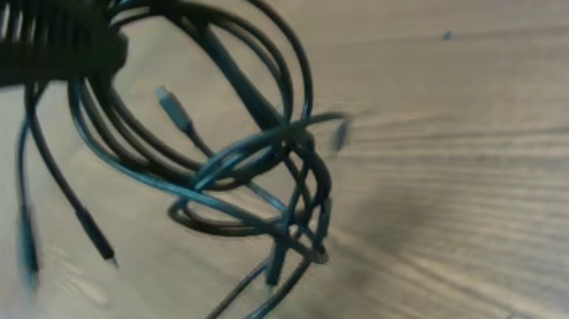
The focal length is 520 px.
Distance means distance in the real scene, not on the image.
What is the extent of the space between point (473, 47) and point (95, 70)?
340 mm

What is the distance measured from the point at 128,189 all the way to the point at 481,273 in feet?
1.693

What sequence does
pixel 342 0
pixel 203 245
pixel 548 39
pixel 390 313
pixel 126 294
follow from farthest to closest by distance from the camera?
pixel 342 0, pixel 126 294, pixel 203 245, pixel 548 39, pixel 390 313

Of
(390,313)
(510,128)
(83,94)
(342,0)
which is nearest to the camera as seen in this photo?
(83,94)

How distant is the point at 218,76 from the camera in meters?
0.755

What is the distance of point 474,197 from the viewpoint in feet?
1.145

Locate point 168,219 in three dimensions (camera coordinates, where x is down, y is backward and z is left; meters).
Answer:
(0.068, -0.584, 0.130)

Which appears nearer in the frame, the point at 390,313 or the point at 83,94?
the point at 83,94

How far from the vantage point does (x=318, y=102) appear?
547 mm

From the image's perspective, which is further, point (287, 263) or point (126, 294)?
point (126, 294)

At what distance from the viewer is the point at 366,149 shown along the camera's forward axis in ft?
1.481

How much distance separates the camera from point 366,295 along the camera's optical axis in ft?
1.155

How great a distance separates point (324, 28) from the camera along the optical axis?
0.643 meters

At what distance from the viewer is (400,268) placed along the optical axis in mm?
349

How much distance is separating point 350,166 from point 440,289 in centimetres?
15.3

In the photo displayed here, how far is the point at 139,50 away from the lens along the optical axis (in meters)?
1.031

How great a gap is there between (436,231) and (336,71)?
25.9 centimetres

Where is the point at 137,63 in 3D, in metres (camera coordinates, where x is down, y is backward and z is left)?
(-0.183, -1.026, 0.283)

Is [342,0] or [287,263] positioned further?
[342,0]

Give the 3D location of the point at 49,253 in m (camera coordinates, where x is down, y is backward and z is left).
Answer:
(0.136, -0.743, 0.338)

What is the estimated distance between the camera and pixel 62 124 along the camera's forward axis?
3.115ft

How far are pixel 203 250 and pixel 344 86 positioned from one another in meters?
0.215

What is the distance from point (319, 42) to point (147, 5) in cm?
41.4
